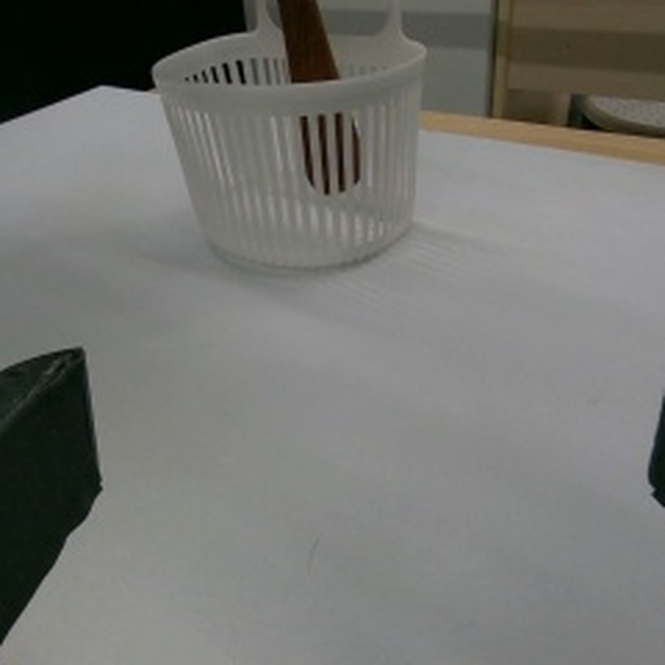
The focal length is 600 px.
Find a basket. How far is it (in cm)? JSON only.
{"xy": [297, 153], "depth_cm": 27.3}
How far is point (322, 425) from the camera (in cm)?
22.8
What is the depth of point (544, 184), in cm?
37.1
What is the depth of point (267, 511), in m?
0.199
